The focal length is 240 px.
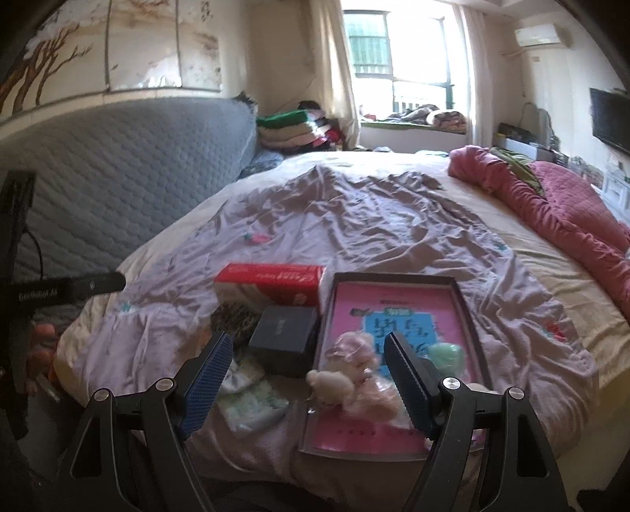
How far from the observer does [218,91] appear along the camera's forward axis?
1461 millimetres

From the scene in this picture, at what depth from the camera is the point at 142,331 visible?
0.380 m

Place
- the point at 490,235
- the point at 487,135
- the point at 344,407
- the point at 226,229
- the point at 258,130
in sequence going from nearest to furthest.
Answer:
the point at 344,407
the point at 490,235
the point at 226,229
the point at 258,130
the point at 487,135

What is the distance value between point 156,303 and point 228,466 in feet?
1.229

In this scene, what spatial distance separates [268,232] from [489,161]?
3.339ft

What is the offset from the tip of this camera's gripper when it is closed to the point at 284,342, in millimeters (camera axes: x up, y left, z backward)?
(-54, 33, -161)

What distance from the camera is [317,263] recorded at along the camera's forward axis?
0.533 metres

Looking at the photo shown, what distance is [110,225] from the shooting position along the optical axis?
0.561 m

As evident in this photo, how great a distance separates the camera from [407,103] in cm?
279.0

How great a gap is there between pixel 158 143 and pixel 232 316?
2.871 feet

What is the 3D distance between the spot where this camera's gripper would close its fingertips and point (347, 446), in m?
0.182

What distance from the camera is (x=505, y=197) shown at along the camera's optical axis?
74.0 centimetres

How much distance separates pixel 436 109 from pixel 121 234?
3700mm

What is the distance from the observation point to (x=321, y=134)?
189.1cm

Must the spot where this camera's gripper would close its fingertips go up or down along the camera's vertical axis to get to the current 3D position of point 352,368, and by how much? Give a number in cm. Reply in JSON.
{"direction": "down", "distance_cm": 7.7}

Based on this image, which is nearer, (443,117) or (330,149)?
(330,149)

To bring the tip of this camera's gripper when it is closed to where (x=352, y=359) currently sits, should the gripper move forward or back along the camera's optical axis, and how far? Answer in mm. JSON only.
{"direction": "forward", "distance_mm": 135}

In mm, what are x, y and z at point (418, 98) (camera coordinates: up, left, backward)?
(2547, -1608, -2702)

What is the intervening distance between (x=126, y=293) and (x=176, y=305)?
18.0 centimetres

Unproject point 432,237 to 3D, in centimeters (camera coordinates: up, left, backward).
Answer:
(7.5, -28.8, -52.0)

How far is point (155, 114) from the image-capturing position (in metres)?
0.722

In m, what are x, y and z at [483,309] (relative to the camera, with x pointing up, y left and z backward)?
(-0.071, -0.306, -0.347)

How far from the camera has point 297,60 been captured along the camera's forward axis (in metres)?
2.055

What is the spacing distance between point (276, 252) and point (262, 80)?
2.839 meters

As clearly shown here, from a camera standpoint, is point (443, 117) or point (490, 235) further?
point (443, 117)

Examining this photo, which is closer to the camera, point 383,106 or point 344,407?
point 344,407

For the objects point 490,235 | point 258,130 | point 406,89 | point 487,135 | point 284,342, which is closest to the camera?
point 284,342
